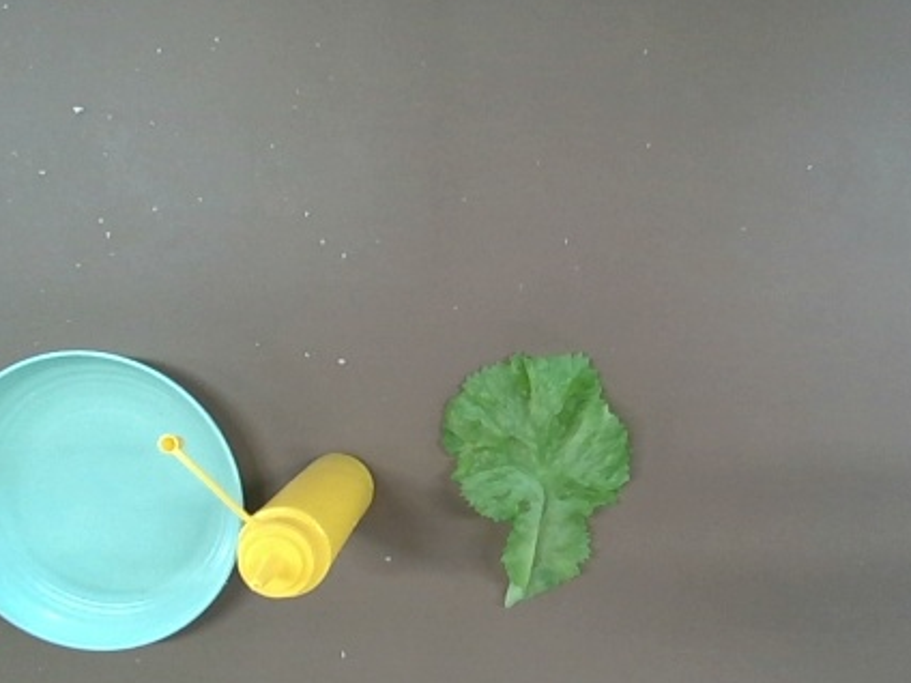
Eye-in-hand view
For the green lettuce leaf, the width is 11.1 cm.
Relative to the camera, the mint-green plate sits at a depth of 55.0 cm.
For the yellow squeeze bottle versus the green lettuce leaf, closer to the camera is the yellow squeeze bottle.
